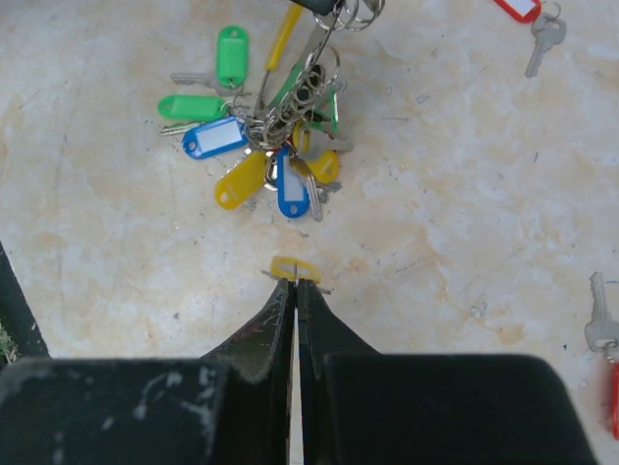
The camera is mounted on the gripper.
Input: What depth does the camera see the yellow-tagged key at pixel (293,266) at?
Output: about 261 millimetres
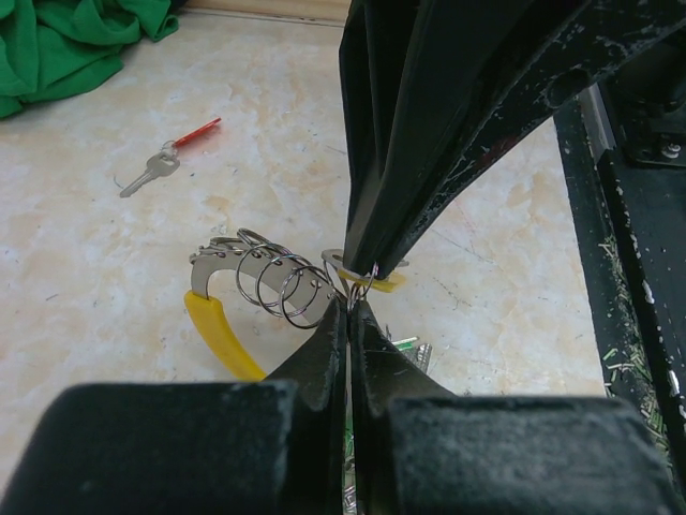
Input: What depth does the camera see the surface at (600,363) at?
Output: about 262 millimetres
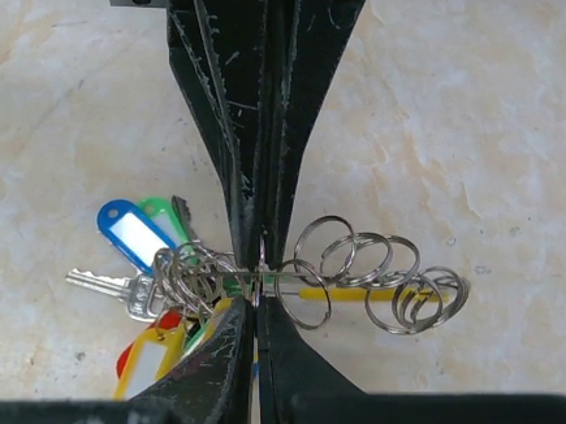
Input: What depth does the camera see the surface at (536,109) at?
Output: about 362 millimetres
